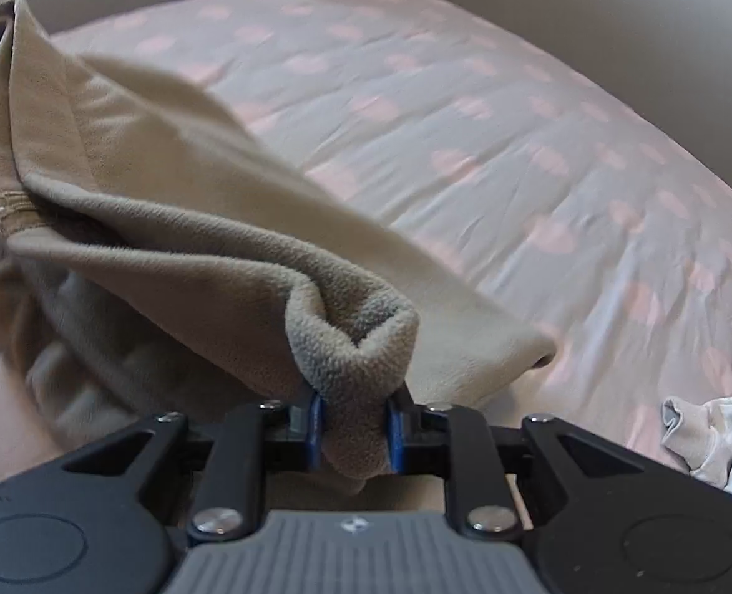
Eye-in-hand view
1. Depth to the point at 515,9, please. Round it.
about 166 cm
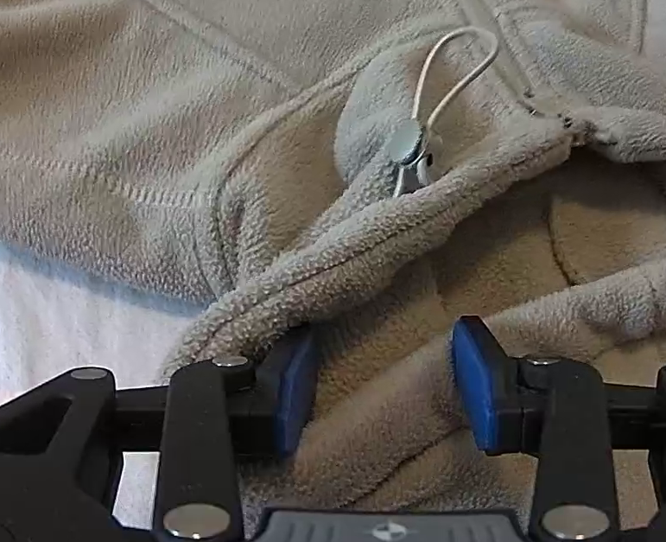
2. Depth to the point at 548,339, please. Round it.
about 16 cm
